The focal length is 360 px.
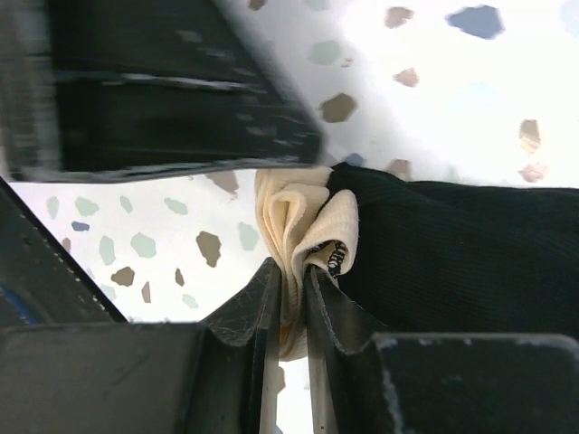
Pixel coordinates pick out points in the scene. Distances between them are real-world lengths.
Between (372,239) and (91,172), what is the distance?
0.351 ft

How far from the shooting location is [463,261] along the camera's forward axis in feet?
0.443

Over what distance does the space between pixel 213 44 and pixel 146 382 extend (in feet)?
0.282

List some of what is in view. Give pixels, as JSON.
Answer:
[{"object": "cream ribbed band", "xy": [308, 225]}]

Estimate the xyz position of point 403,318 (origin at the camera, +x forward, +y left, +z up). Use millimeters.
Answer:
(147, -44, -40)

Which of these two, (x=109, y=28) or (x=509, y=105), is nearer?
(x=109, y=28)

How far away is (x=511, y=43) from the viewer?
129mm

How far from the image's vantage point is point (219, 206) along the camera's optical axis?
0.186 meters

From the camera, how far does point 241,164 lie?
4.25 inches

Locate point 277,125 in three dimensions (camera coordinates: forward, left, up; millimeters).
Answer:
(108, 6, 30)

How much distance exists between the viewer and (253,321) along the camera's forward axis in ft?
0.270

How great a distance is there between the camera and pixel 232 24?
9.2 cm

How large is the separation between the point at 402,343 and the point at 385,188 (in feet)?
0.392

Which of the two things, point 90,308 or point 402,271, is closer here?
point 402,271

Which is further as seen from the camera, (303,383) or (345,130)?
(303,383)

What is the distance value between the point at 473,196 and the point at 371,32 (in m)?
0.079

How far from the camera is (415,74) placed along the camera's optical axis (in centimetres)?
14.3

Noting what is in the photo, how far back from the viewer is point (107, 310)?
22.7 cm
